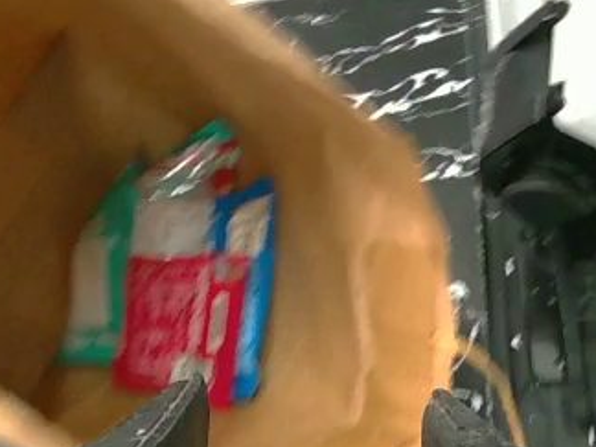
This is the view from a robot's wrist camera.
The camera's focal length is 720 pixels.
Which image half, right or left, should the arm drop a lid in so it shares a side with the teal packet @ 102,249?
left
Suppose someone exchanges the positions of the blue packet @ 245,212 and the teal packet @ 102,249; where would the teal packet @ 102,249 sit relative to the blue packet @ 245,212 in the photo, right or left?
right
